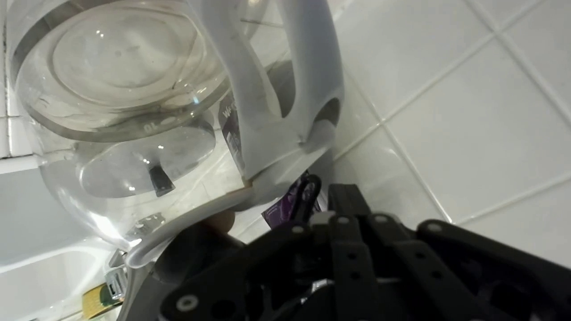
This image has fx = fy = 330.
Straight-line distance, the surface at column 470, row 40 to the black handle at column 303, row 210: 7.7 inches.
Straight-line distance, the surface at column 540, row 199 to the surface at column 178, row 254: 10.1 inches.
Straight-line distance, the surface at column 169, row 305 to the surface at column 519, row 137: 10.3 inches.
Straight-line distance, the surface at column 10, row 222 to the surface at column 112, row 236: 12.6 inches.
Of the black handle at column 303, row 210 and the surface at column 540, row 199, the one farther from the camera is the surface at column 540, row 199.
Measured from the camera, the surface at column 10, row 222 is 15.8 inches away.
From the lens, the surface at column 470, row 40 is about 9.8 inches away.
